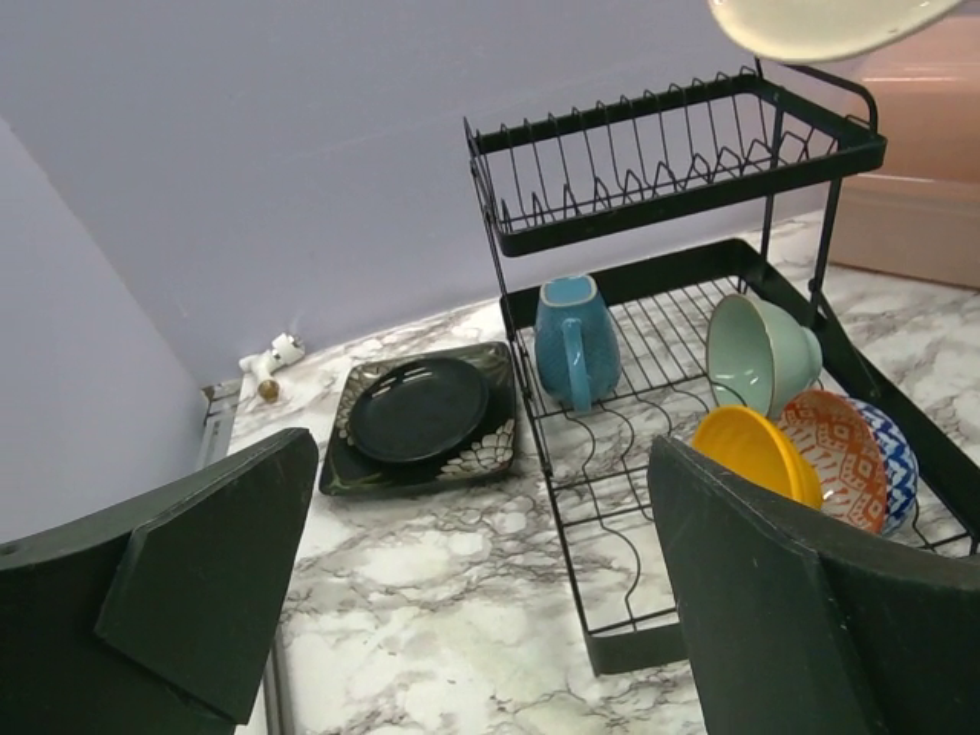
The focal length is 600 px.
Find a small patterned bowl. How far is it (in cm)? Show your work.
Pixel: (896, 450)
Endpoints: (876, 407), (905, 520)
Span in pixels = √((905 − 876)² + (520 − 407)²) = 117 px
Physical span ≈ 7.2 cm
Depth = focal length × physical span / span in pixels = 600 × 7.2 / 117 = 36.9 cm
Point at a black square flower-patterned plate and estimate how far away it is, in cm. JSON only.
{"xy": [352, 475], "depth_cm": 58.4}
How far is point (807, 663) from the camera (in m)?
0.072
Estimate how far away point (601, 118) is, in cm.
54.8
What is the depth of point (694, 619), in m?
0.112
